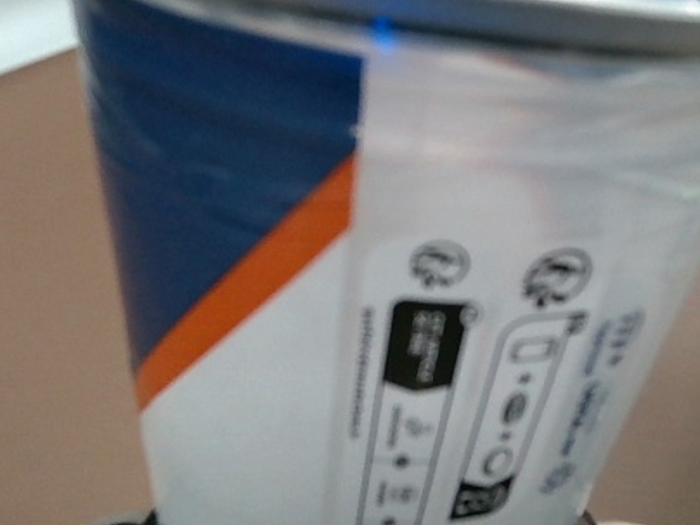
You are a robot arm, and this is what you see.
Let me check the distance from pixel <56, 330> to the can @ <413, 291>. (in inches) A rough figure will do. 11 inches.
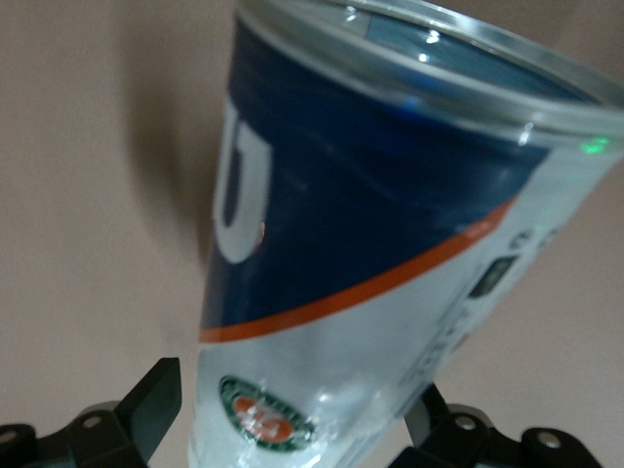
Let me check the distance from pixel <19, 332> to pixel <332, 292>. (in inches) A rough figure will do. 8 inches.
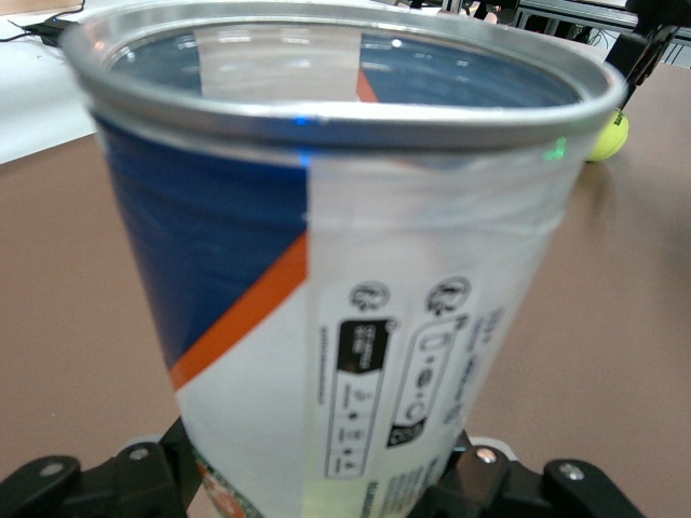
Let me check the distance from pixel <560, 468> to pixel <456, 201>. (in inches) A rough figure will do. 3 inches.
